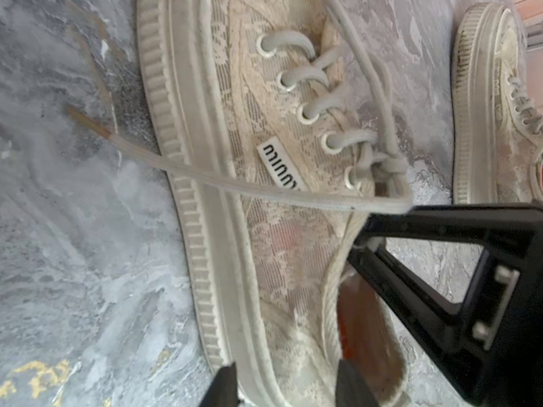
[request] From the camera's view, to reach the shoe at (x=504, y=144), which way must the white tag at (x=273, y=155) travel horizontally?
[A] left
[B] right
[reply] B
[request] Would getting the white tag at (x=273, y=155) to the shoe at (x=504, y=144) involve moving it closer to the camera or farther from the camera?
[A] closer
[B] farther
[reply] B
